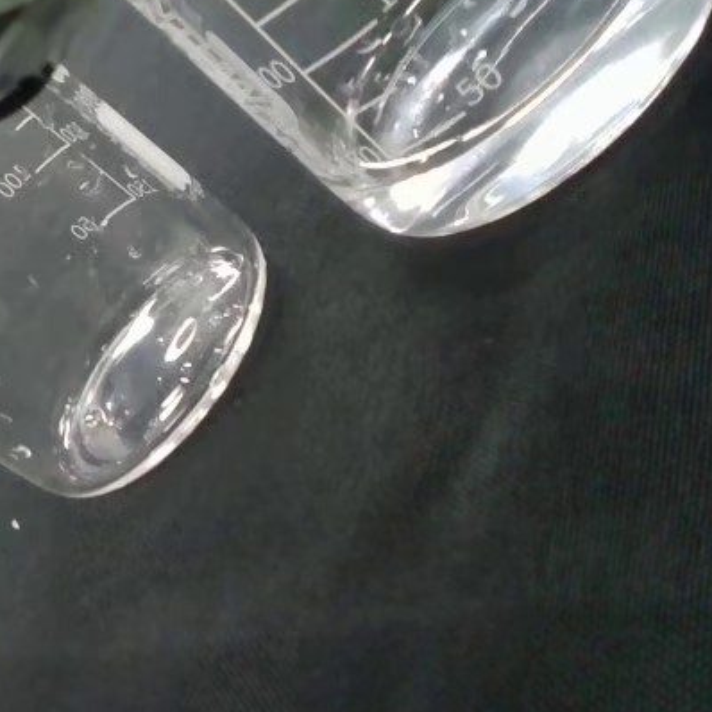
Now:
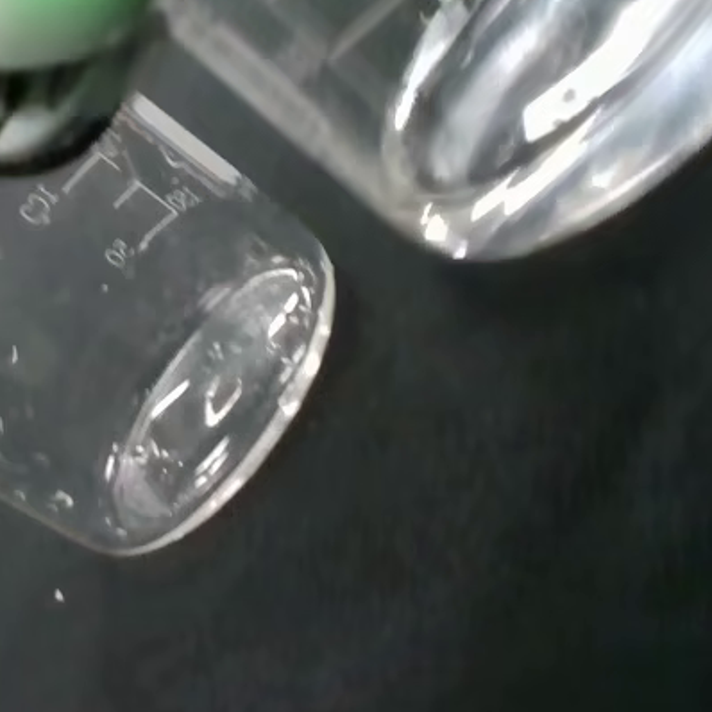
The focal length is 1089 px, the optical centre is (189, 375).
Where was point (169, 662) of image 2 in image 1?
[103, 592]
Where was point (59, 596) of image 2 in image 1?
[16, 526]
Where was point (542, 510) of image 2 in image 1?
[406, 496]
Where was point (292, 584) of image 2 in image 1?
[209, 535]
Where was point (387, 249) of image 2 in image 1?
[316, 244]
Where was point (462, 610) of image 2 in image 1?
[337, 571]
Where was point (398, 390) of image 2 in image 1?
[310, 377]
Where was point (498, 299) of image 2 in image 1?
[397, 308]
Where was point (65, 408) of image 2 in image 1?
[26, 370]
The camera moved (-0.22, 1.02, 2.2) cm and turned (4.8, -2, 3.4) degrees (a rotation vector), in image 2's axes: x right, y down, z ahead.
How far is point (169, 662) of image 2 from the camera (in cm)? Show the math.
Same point in image 1: (103, 592)
Lens distortion: small
Without the rotation = (103, 592) rotated by (-4.8, 2, -3.4) degrees = (156, 692)
Parallax in y = 692 - 662 = 30 px
Pixels from centre = 692 - 375 = 317 px
Depth = (focal length * move down - pixels from centre * move ahead) / parallax = (1089 * 1.02 - 317 * 2.2) / 30 = (1110.78 - 697.4) / 30 = 413.38 / 30 = 13.8 cm
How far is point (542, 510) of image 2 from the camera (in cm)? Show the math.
Same point in image 1: (406, 496)
Lens distortion: small
Without the rotation = (406, 496) rotated by (-4.8, 2, -3.4) degrees = (458, 576)
Parallax in x = 458 - 542 = -84 px
Pixels from centre = 458 - 189 = 269 px
Depth = (focal length * move right - pixels from centre * move ahead) / parallax = (1089 * (-0.22) - 269 * 2.2) / (-84) = (-239.58 - 591.8) / (-84) = -831.38 / (-84) = 9.9 cm
